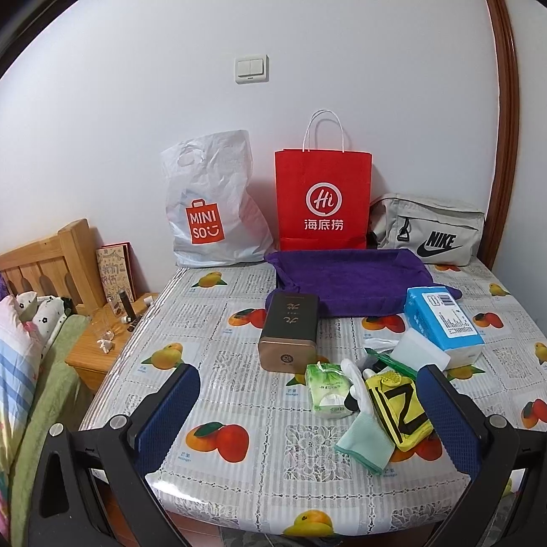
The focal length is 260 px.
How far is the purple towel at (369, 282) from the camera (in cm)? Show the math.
Actual size ≈ 34.0 cm
Edges: (278, 284), (433, 281)
Size in the image = √((433 − 278)² + (284 − 281)²) = 155 px
Depth = focal length × actual size ÷ size in the image = 260 × 34.0 ÷ 155 = 57.0 cm
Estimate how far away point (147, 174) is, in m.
0.62
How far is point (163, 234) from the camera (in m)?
0.74
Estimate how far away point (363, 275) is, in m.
0.60
